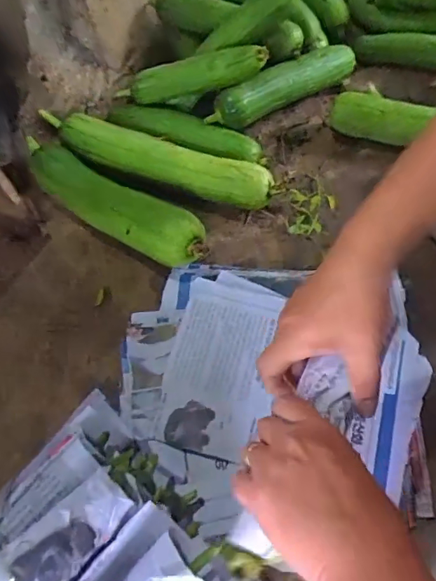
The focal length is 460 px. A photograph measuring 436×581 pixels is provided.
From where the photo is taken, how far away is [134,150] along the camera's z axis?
0.656 m

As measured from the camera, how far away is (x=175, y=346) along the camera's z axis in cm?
55.4

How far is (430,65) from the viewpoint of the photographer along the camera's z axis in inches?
29.47

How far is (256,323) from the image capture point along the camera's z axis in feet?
1.814

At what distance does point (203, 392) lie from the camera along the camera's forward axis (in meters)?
0.519

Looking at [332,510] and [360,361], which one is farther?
[360,361]

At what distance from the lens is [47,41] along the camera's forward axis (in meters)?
0.714

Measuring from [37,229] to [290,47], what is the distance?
0.465 m

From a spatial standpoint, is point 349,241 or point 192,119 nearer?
point 349,241

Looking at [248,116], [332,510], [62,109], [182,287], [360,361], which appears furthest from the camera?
[62,109]

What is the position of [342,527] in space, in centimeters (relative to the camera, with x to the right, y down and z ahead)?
(6.8, 13.0, 25.4)

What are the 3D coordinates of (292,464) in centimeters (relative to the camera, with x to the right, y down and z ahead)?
(4.5, 10.5, 28.0)

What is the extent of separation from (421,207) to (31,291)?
1.624 feet

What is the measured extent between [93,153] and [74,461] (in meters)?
0.449

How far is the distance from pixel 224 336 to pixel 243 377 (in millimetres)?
54

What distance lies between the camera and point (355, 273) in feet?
1.006

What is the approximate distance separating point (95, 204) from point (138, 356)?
0.213 m

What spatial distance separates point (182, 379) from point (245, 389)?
0.241ft

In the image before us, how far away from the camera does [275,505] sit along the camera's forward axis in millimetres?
275

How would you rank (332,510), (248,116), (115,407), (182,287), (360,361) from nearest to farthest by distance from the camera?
(332,510)
(360,361)
(115,407)
(182,287)
(248,116)

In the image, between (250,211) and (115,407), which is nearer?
(115,407)

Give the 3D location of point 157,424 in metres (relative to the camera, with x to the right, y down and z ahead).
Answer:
(-0.066, 0.148, 0.513)

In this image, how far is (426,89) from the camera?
750 mm
